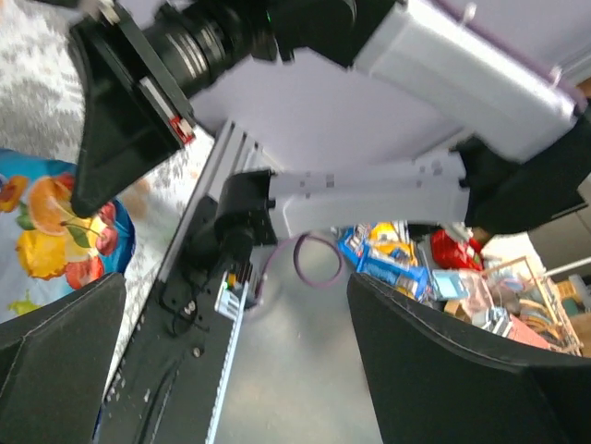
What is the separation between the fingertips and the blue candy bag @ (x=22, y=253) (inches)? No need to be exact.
About 7 inches.
